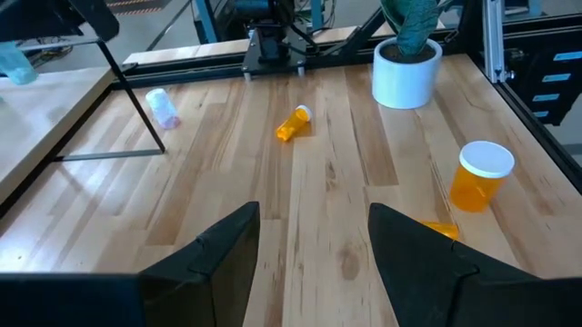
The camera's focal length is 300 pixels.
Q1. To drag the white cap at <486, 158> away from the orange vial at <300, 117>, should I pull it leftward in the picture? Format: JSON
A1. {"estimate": "no"}

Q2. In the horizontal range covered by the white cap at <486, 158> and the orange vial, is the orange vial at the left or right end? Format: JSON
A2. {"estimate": "left"}

